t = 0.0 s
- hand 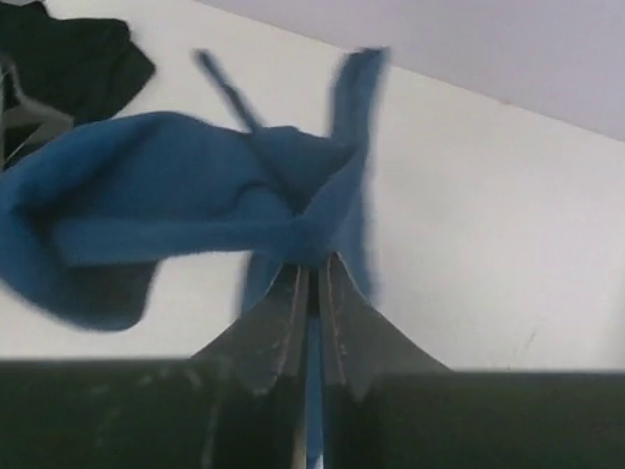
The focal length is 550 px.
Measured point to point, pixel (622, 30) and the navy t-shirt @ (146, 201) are 48.3 cm apart.
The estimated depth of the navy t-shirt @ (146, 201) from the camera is 16.4 cm.
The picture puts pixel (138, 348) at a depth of 61.3 cm.
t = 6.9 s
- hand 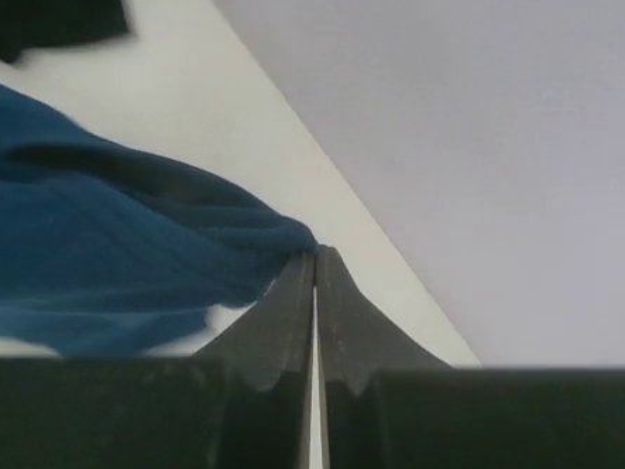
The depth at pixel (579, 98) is 43.6 cm.
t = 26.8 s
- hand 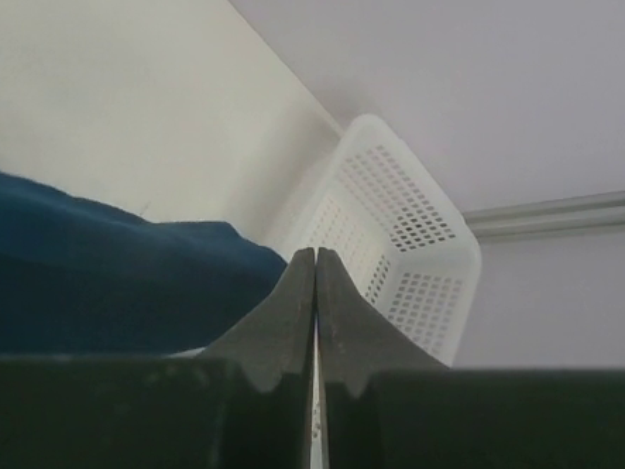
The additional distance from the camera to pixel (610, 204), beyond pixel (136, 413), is 55.1 cm.
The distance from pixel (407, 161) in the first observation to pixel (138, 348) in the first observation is 36.9 cm.
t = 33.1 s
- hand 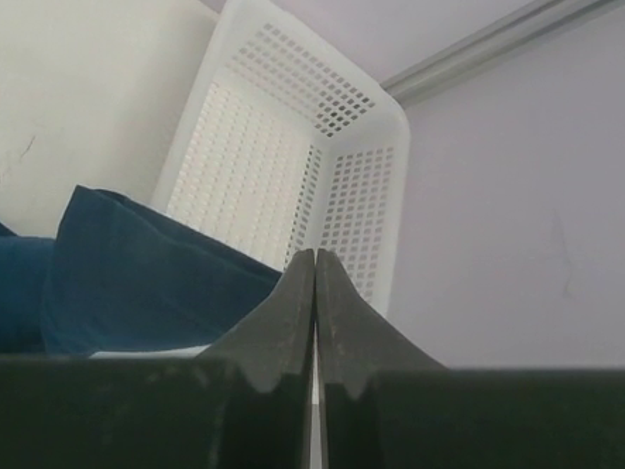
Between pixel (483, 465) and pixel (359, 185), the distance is 63.5 cm.
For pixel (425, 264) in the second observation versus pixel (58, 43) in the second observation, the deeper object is pixel (425, 264) in the second observation.
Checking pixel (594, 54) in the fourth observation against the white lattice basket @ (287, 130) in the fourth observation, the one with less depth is pixel (594, 54) in the fourth observation.
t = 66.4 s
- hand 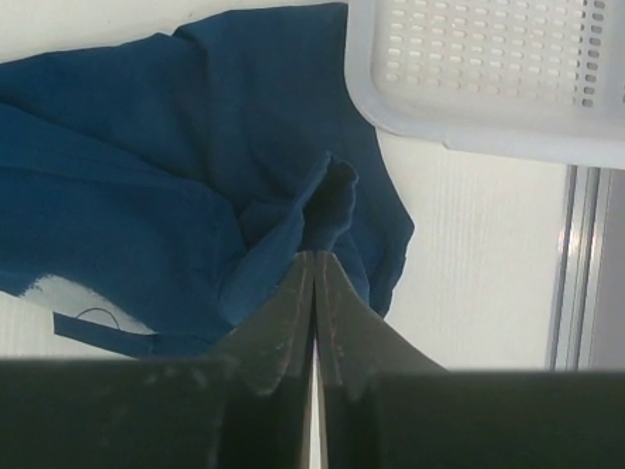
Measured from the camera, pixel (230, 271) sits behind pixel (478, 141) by 5.8 cm.
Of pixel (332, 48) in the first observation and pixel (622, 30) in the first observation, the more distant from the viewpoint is pixel (332, 48) in the first observation.
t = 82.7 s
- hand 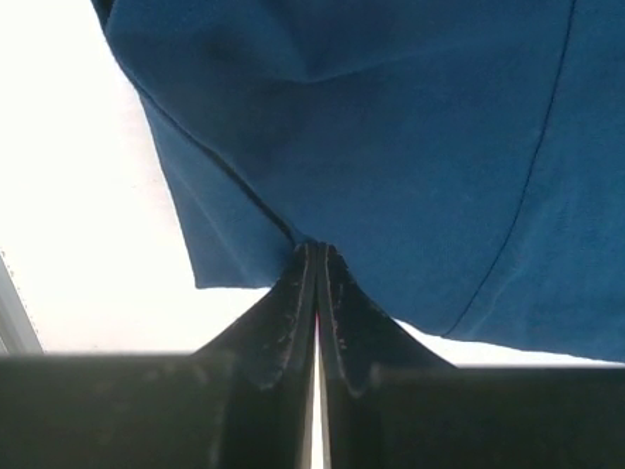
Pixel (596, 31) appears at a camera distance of 17.6 cm.
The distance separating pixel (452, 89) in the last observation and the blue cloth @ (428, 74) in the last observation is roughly 1.1 cm.
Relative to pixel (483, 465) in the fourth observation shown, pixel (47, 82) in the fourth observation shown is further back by 46.4 cm.
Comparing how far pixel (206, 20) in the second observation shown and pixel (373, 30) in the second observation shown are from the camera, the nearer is pixel (373, 30) in the second observation shown.
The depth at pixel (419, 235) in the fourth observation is 58.5 cm.
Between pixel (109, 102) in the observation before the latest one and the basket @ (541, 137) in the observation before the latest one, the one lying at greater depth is pixel (109, 102) in the observation before the latest one.
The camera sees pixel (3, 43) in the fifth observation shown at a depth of 37.3 cm.
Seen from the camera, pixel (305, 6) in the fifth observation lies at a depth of 38.6 cm.
